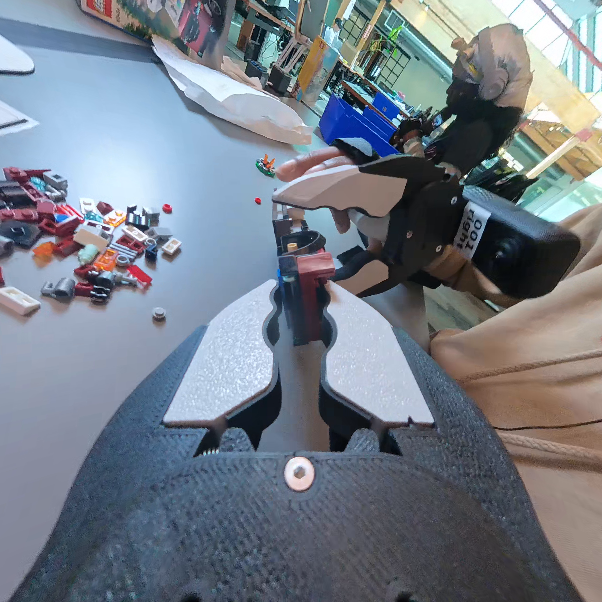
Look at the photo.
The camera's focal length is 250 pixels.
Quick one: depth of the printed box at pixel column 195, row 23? approx. 44.9 centimeters
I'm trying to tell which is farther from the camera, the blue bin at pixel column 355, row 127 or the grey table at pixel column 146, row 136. the blue bin
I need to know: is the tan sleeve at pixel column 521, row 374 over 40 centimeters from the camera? no
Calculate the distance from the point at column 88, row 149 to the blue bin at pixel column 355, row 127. approx. 73.6 centimeters
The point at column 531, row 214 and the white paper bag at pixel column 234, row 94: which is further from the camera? the white paper bag at pixel column 234, row 94
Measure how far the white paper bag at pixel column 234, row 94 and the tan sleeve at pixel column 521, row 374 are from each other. approx. 48.9 centimeters
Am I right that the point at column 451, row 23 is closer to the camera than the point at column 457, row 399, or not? no
